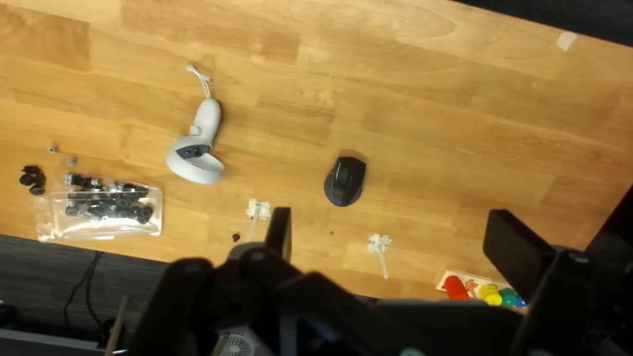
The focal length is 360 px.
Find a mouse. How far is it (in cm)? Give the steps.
Location: (346, 177)
Edge pixels: (339, 206), (348, 157)
Apparent size = sqrt((348 - 339)^2 + (206 - 157)^2) = 50 px
Physical size: about 9.5 cm
Depth = focal length * physical size / apparent size = 360 * 9.5 / 50 = 68.4 cm
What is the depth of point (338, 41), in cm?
56.6
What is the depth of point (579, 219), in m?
0.710
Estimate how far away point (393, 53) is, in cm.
57.3
